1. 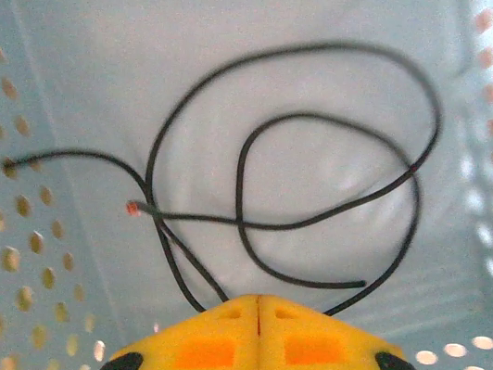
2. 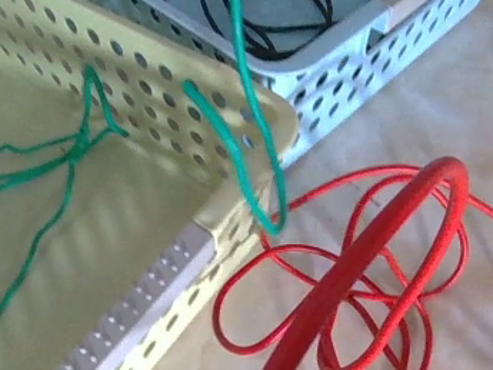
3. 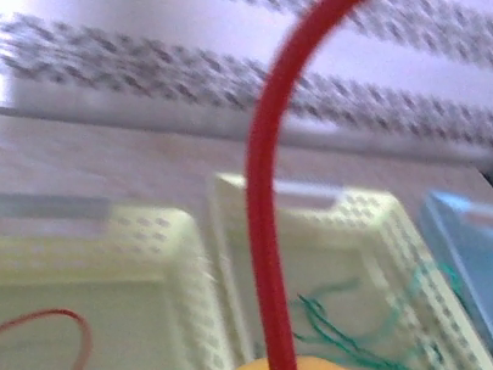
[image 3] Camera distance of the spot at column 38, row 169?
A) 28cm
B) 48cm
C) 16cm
B)
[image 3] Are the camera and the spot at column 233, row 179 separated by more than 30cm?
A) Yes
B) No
A)
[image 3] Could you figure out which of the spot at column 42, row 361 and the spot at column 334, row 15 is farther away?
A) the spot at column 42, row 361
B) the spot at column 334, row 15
A)
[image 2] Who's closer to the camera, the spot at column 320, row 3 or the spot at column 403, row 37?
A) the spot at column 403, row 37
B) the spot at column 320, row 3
A)
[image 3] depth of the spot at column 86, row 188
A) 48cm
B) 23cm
A)
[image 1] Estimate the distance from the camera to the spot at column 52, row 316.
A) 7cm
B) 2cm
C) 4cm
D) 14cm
D)
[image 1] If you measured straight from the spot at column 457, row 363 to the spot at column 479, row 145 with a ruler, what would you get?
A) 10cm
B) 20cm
A)
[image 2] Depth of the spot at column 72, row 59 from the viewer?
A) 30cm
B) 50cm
A)
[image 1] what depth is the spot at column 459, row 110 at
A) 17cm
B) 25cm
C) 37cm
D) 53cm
A)
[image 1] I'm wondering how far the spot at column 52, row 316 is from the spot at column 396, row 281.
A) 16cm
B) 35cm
A)
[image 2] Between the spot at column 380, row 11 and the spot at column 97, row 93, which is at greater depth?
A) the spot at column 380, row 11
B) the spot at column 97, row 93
B)
